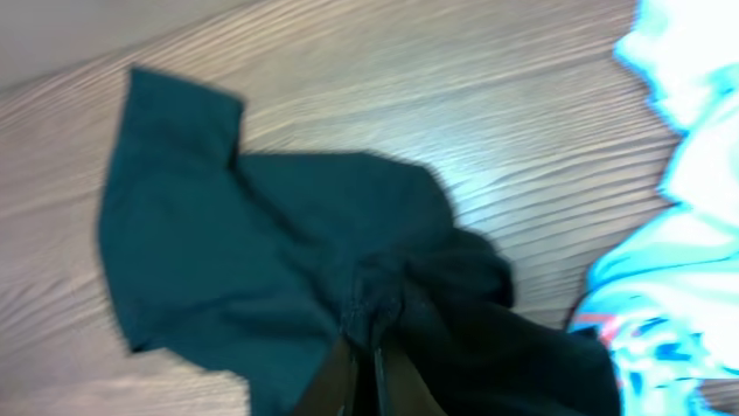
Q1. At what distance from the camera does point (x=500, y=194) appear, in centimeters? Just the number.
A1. 34.2

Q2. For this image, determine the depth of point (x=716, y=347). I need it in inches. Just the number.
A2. 10.6

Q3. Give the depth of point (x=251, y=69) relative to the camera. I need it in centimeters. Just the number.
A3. 41.1

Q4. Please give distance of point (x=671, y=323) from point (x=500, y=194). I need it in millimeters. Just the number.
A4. 153

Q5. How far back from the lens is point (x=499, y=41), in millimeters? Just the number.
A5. 360

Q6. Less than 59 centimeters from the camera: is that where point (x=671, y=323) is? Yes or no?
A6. Yes.

